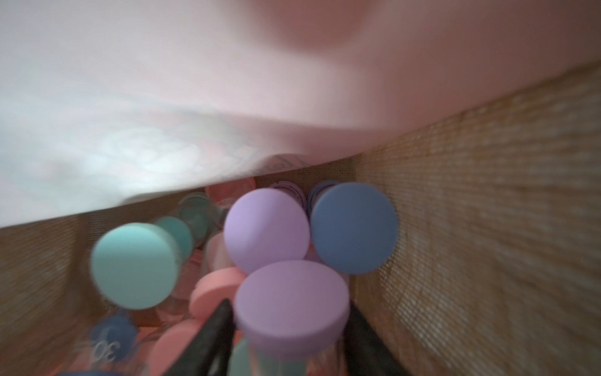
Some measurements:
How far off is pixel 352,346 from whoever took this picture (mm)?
74 millimeters.
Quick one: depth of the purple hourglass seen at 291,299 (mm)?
80 millimeters.
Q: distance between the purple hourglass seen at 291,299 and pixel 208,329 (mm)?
31 millimeters.
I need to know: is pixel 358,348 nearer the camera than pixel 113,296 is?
Yes.
